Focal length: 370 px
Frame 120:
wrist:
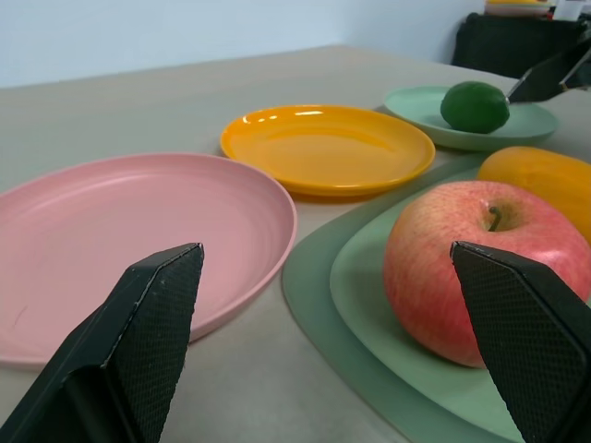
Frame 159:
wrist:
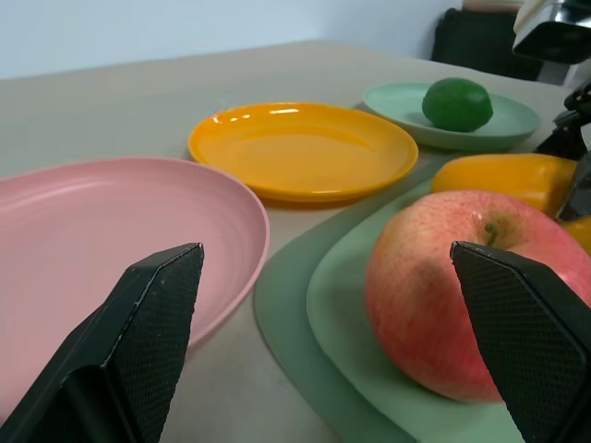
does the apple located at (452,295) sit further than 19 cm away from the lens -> no
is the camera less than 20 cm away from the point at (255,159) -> no
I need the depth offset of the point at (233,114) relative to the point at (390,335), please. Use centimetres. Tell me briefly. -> My estimate is 24.1 cm.
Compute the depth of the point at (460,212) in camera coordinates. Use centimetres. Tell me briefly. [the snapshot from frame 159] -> Approximately 13.0 cm.
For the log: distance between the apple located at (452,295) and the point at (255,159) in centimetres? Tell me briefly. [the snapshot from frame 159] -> Close to 23.0 cm.
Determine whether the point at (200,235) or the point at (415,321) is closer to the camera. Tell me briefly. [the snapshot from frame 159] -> The point at (415,321), it seems.
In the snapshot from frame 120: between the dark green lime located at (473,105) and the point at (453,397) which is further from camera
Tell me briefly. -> The dark green lime located at (473,105) is more distant.
